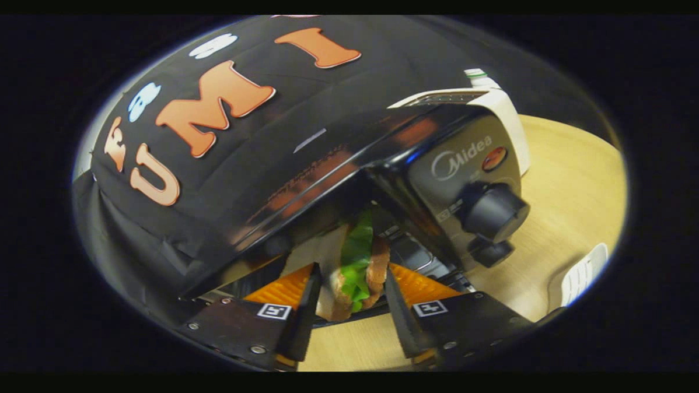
Input: From this vantage point, how far off is the spot at pixel (200, 116)?
[1] 16 inches
[2] 3 inches
[3] 5 inches
[4] 9 inches
Output: 1
Input: Compared with the spot at pixel (313, 271), is the spot at pixel (399, 280) closer to the camera?
[1] Yes
[2] No
Output: 1
Input: The spot at pixel (185, 189) — depth?
[1] 20 inches
[2] 36 inches
Output: 1
